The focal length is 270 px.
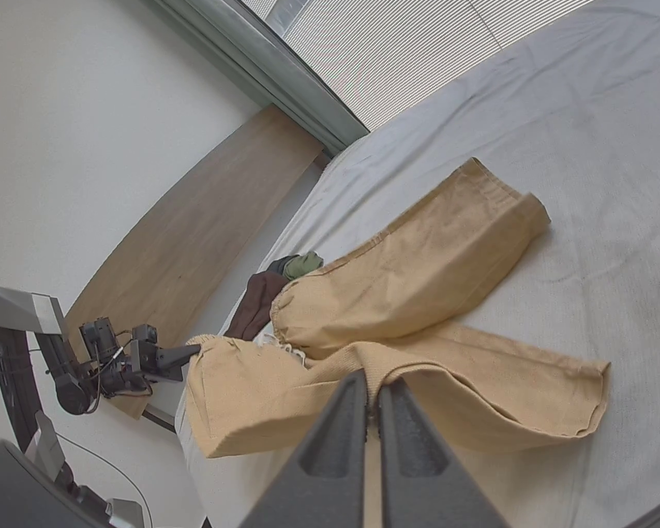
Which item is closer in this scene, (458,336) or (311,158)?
(458,336)

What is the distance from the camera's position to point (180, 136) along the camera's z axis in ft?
3.572

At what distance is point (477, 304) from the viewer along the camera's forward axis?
0.255 m

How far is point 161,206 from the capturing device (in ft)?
3.162

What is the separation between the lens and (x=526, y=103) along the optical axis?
0.365 m

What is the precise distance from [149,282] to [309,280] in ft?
2.332

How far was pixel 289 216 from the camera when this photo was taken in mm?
1272

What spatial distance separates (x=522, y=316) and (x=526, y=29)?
112.9 cm

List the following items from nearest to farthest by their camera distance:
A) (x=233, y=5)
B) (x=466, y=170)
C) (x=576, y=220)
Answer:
(x=576, y=220) → (x=466, y=170) → (x=233, y=5)

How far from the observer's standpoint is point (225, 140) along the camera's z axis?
1148mm

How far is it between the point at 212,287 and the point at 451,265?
3.129ft

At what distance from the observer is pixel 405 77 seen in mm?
996

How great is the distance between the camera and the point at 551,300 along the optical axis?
18.8cm

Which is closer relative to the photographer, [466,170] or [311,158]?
[466,170]

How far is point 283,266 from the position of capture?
2.259 ft

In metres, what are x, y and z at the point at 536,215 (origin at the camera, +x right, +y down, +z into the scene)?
(0.198, -0.042, 0.208)

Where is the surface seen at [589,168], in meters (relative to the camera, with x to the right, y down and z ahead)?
(0.293, -0.102, 0.204)

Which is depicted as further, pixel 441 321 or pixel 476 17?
pixel 476 17

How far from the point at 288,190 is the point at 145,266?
712mm

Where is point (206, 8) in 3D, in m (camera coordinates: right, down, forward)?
(-0.661, -1.204, 0.913)

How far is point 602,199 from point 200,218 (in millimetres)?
1177

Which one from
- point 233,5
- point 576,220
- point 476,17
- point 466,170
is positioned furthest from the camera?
point 233,5

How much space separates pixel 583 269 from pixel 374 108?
4.192ft
